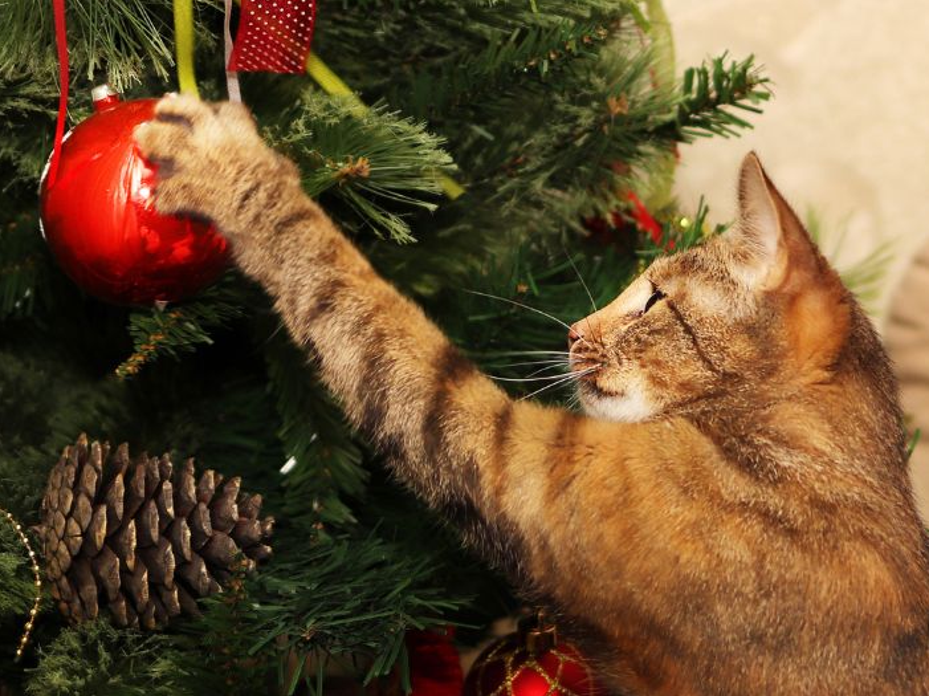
As the crow flies, the pine cone at pixel (142, 533) to the surface at (82, 662) is 5.4cm.
The pine cone at pixel (142, 533) is at a depth of 64.4cm.
The range from the camera to the small red bauble at pixel (122, 216) is 57.8cm.
The surface at (82, 662) lies at roughly 64.2cm from the camera.
The distance of the small red bauble at pixel (122, 216) from the surface at (257, 446) is about 15.1cm.
Depth comparison of the surface at (257, 446) and the surface at (203, 145): the farther is the surface at (257, 446).
